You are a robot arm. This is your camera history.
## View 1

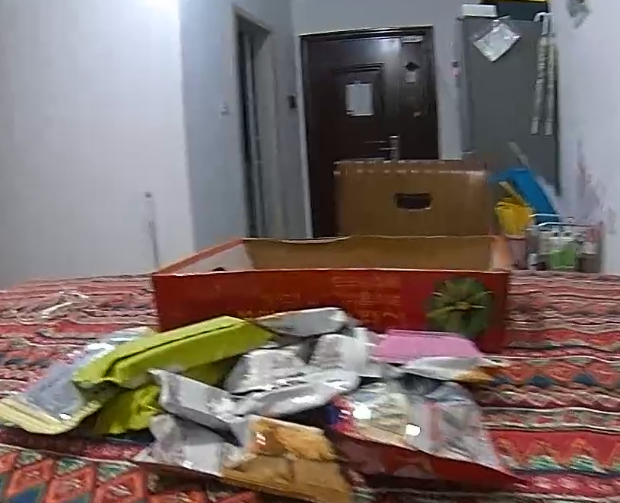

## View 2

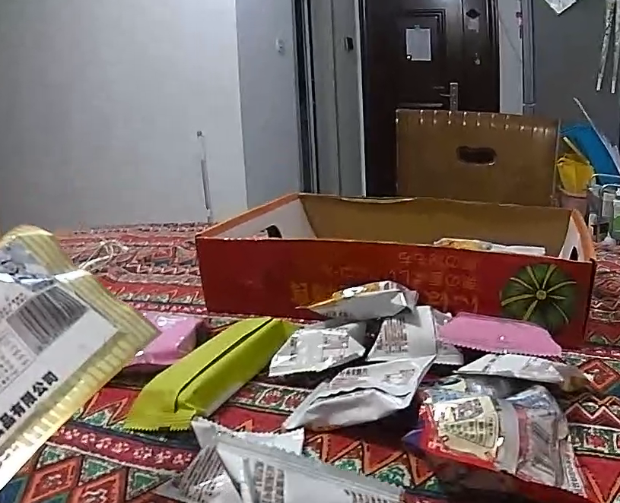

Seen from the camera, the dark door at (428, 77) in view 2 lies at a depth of 4.72 m.
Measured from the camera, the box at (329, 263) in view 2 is 0.45 m away.
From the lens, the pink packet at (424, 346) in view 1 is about 0.39 m away.
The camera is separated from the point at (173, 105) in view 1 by 3.02 m.
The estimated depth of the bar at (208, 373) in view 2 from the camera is 0.34 m.
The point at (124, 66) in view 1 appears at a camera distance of 3.04 m.
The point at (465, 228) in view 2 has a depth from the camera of 0.62 m.
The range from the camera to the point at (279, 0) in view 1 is 4.59 m.
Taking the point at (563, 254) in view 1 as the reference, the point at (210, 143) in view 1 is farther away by 1.42 m.
